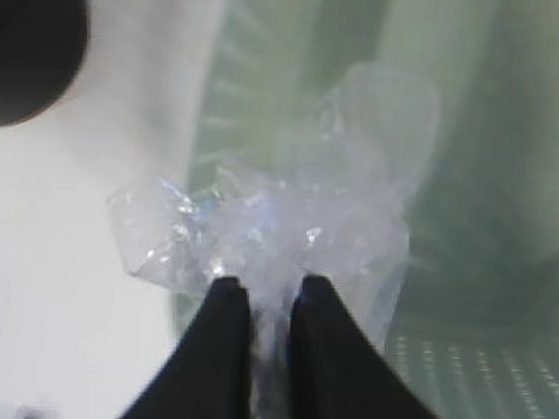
Which is nearest the camera out of the surface at 475,207 and the surface at 316,385? the surface at 316,385
Check whether the distance from the camera to the surface at 211,36 is below 21 centimetres. Write 1 for yes and 0 for no. 0
How far is the surface at 478,227 from the surface at 316,385? approximately 20.8 centimetres
From where this photo was taken, how far away is the surface at 546,355? approximately 26.6 centimetres
